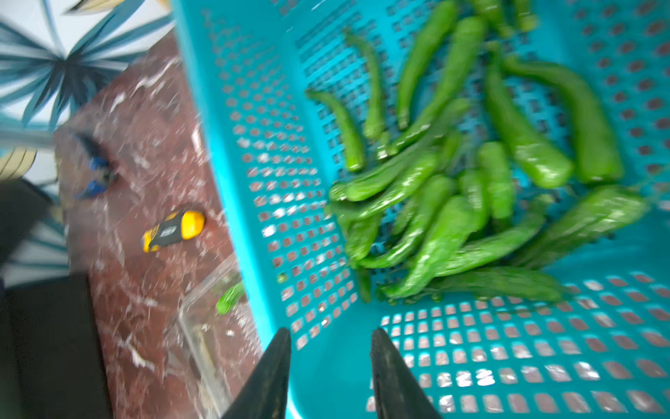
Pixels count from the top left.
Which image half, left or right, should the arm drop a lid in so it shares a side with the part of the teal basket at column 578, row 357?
right
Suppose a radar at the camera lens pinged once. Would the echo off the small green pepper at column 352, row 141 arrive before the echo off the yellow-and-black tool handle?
yes
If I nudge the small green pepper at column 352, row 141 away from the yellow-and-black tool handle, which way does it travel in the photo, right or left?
right
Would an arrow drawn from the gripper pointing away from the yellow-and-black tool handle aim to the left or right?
right
